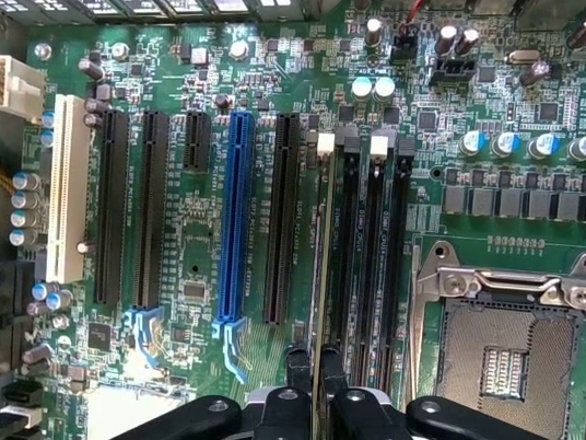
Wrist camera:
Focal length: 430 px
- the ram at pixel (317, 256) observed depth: 186mm
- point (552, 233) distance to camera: 173mm
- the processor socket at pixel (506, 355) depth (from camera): 173mm
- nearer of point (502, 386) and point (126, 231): point (502, 386)
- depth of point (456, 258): 178mm
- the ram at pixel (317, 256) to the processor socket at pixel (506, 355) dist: 86mm
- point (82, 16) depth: 199mm
